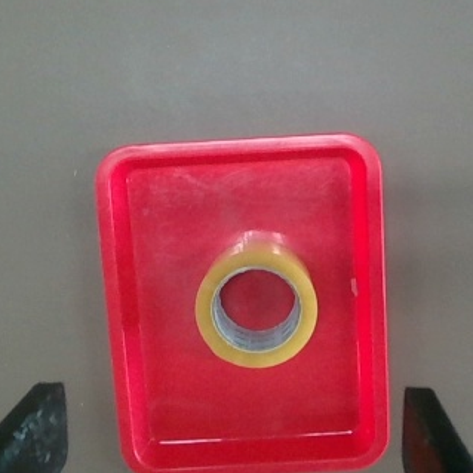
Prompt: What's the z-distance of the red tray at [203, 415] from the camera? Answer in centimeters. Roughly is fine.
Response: 59 centimeters

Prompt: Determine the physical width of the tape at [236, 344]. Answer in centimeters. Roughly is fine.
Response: 11 centimeters

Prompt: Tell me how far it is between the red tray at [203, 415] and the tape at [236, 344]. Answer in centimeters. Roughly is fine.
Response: 11 centimeters

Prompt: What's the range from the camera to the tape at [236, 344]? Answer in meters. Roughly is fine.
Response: 0.54 meters

